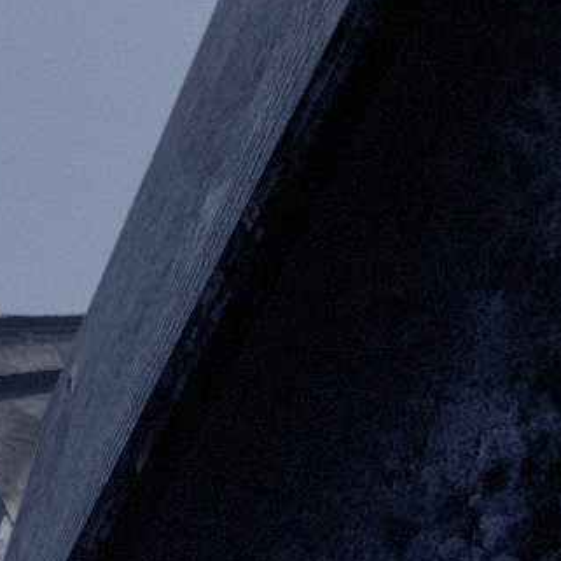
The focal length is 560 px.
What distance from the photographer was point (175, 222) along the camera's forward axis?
17.7 ft

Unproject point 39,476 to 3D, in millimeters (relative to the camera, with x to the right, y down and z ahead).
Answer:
(-3532, 2780, 8429)

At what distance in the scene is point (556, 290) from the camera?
7.37ft

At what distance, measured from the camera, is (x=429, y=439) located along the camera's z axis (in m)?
2.59

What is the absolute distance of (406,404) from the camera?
8.70ft

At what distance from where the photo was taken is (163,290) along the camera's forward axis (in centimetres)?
475

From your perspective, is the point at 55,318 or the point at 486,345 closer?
the point at 486,345

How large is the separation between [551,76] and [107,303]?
727 centimetres

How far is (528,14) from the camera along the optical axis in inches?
89.8

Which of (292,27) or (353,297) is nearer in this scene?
(353,297)

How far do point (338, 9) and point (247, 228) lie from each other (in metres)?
1.36

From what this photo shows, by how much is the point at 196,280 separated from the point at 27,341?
33.2ft

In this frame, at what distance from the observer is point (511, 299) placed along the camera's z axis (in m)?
2.37

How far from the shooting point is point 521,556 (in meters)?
2.39

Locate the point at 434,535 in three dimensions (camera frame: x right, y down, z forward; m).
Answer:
(0.65, 1.06, 2.59)

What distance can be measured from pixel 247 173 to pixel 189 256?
3.31 feet

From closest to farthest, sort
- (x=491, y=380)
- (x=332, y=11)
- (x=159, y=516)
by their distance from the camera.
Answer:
1. (x=491, y=380)
2. (x=332, y=11)
3. (x=159, y=516)

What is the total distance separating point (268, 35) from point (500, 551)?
3.83m

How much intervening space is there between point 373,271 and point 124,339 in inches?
143

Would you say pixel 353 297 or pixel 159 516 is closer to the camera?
pixel 353 297

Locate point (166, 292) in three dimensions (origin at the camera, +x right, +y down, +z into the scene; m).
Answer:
(-0.94, 0.07, 4.59)

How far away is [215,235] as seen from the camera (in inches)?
148

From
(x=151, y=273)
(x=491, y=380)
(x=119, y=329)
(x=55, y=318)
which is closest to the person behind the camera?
(x=491, y=380)
